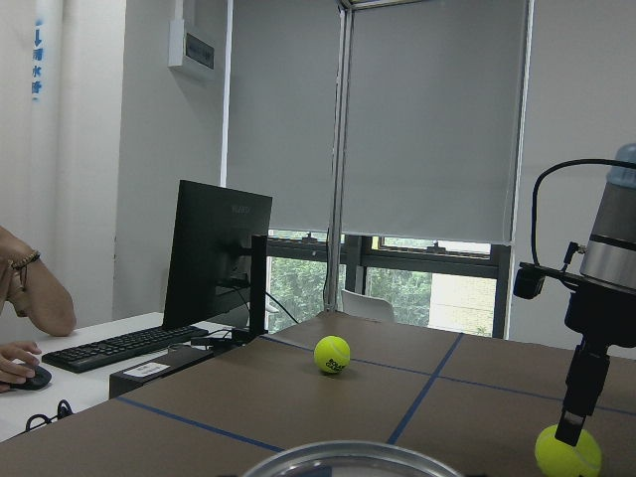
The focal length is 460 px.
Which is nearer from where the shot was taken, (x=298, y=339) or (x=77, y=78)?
(x=298, y=339)

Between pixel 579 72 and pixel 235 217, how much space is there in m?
1.838

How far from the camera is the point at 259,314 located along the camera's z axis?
1.170m

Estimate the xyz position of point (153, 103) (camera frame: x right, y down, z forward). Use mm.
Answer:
(-810, -673, 2272)

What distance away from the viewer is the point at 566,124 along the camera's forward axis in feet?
6.992

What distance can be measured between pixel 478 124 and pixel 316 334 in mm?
1696

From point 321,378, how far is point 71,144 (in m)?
1.940

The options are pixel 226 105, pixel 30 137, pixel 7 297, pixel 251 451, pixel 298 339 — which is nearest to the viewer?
pixel 251 451

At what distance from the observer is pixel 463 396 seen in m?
0.784

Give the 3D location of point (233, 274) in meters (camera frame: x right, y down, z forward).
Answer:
(-0.220, 0.089, 1.197)

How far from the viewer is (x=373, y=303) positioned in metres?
2.034

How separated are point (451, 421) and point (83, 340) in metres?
1.045

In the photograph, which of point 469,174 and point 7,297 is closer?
point 7,297

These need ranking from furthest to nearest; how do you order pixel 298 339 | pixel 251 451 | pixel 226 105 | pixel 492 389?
pixel 226 105 → pixel 298 339 → pixel 492 389 → pixel 251 451

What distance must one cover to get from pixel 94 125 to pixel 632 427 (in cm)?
225.0

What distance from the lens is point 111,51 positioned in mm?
2094

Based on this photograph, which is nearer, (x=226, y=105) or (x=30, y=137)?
(x=30, y=137)

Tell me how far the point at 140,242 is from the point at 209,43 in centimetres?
117.4

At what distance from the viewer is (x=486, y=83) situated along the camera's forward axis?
91.81 inches

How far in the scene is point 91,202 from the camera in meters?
2.165

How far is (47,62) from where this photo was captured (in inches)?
82.41

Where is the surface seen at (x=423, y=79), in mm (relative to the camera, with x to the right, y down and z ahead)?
(558, -853, 2435)

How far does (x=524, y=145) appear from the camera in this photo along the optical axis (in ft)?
7.220
